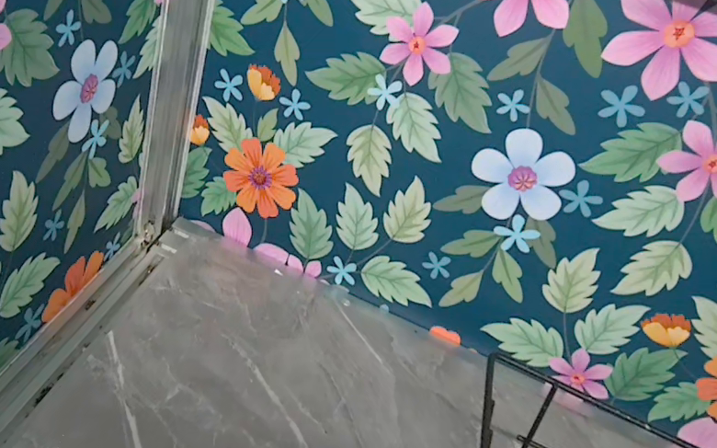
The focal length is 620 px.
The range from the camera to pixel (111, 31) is 50.3 cm.
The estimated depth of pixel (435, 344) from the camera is 66.4 cm.
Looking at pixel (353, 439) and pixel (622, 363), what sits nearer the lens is pixel (353, 439).
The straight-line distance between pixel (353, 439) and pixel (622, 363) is 29.4 cm.
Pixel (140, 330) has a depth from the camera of 55.1 cm.
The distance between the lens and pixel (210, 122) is 65.7 cm.
